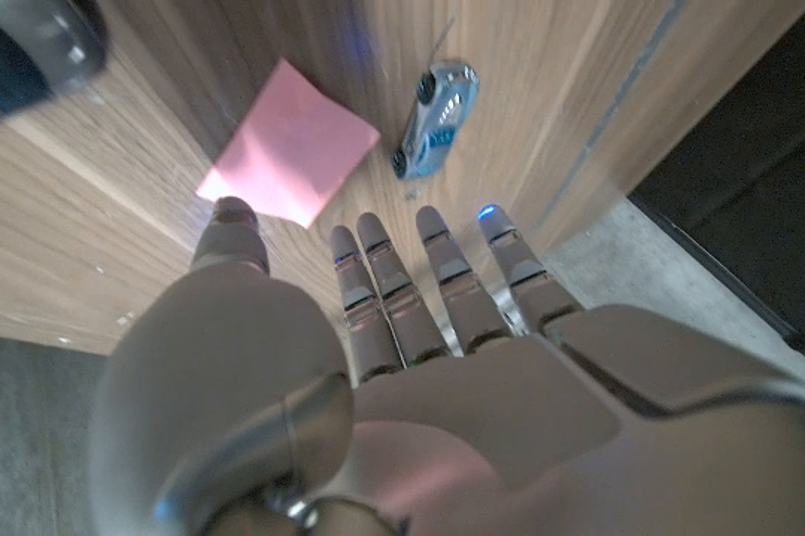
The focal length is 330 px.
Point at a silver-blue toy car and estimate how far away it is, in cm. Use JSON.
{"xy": [431, 115], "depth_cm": 18.4}
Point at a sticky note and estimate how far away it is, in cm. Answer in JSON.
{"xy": [289, 149], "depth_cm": 17.5}
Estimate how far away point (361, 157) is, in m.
0.206
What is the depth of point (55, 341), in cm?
20.8
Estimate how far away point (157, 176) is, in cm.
15.2
